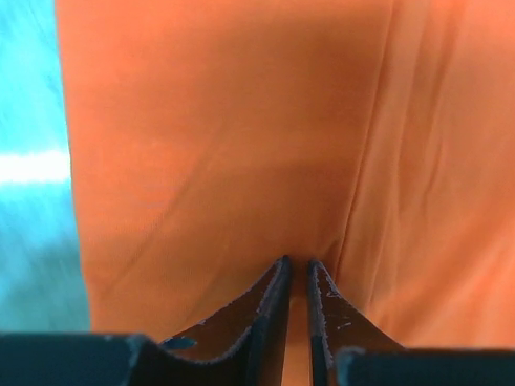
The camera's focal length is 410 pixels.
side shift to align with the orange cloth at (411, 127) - Right by 41 mm
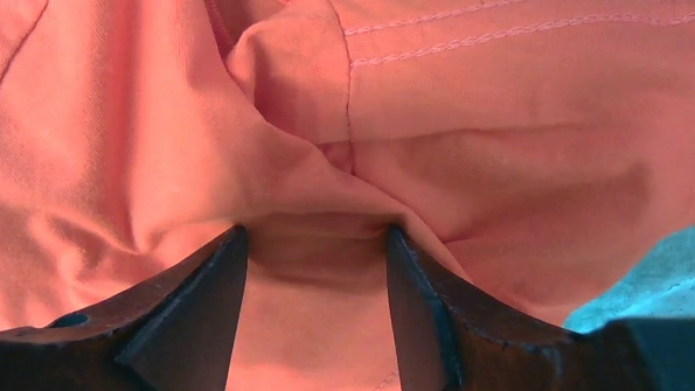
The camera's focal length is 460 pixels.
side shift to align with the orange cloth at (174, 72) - Left by 37 mm
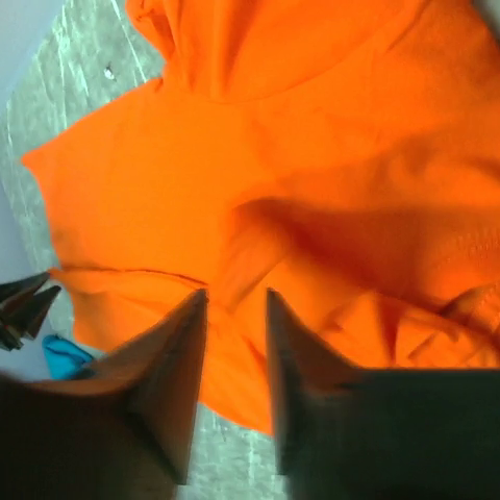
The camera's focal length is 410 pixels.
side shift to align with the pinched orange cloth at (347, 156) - Right by 56 mm
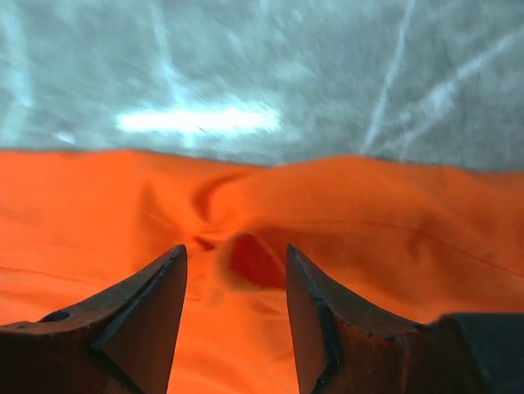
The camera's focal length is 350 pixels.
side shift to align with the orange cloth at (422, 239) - Right by 91 mm
